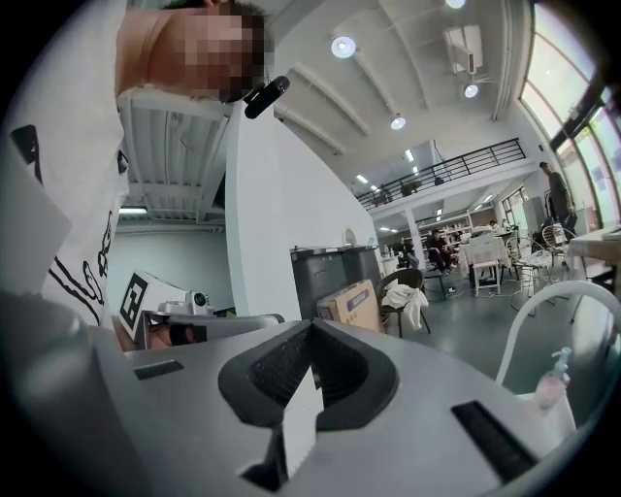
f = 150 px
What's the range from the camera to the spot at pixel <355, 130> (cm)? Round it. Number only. 457
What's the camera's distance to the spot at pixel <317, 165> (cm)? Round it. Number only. 270
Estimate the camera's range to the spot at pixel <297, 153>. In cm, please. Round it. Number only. 234
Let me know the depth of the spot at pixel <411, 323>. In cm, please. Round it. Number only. 99
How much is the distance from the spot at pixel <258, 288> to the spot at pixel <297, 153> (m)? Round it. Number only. 2.55
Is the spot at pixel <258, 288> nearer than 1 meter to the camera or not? yes
